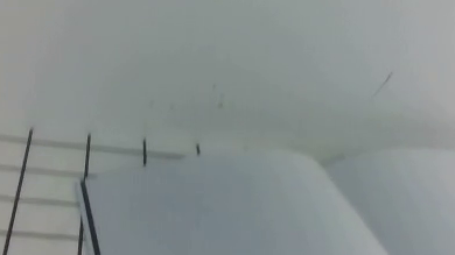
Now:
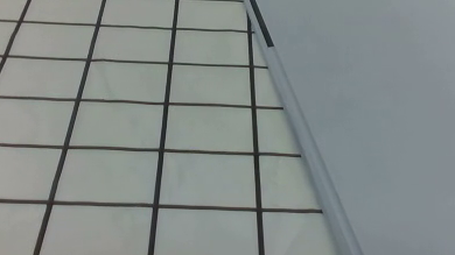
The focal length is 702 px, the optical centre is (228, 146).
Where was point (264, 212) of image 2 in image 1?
out of view
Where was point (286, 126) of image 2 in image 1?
out of view
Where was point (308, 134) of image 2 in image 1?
out of view
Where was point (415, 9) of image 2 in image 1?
[226, 229]
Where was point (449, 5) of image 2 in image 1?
[254, 227]
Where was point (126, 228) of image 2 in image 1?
out of view
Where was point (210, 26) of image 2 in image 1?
[45, 230]
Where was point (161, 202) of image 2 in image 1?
out of view
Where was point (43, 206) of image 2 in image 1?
out of view
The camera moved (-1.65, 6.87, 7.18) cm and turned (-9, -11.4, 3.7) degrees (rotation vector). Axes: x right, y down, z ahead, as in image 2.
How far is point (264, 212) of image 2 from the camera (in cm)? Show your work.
Match in image 1: out of view, so can't triangulate
Estimated depth ≈ 36.1 cm
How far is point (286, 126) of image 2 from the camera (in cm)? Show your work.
Match in image 1: out of view, so can't triangulate
Estimated depth ≈ 41.6 cm
